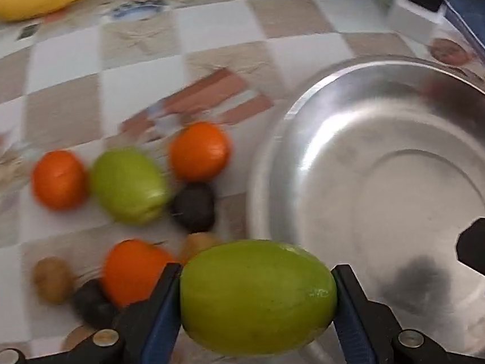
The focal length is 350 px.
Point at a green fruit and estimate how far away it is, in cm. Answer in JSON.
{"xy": [252, 298], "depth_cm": 9.2}
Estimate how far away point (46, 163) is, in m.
0.173
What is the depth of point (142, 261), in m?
0.151
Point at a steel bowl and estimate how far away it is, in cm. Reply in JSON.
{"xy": [384, 157], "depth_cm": 22.3}
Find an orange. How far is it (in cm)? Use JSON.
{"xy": [198, 152], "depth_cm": 18.2}
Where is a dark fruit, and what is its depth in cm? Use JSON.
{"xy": [192, 208], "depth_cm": 18.0}
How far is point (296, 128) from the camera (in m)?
0.200
